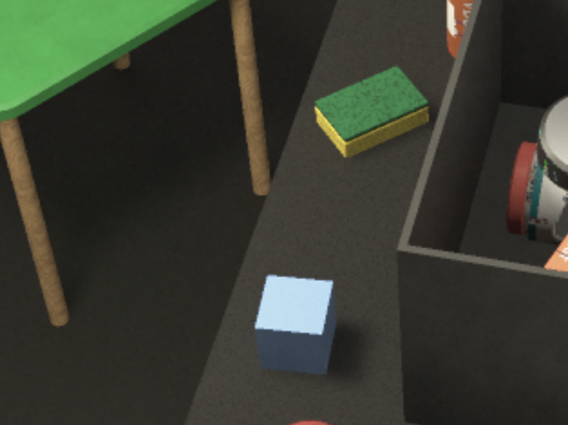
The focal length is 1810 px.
| lens-to-cube @ column 295, row 324 distance | 1.49 m |
| distant one of pixel column 402, row 210, pixel column 436, row 368 | pixel column 402, row 210 |
| depth at the sponge @ column 371, row 111 | 1.69 m |
| closer to camera (pixel column 561, row 386 vs pixel column 335, row 216) | pixel column 561, row 386 |
| viewer distance to pixel column 357, row 400 | 1.51 m |
| depth reading for pixel column 395, row 109 | 1.68 m |
